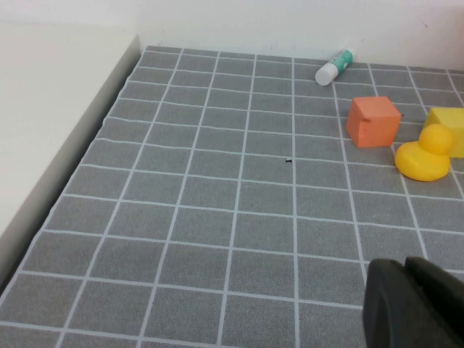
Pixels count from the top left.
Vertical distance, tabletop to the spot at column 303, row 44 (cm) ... 1.9
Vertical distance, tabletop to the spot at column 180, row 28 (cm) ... 2.9
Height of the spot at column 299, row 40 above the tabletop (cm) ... 2.4
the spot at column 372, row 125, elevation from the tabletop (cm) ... 2.6
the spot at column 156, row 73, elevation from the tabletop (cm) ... 0.0
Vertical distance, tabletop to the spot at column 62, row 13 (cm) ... 3.6
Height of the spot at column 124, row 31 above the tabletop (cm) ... 1.7
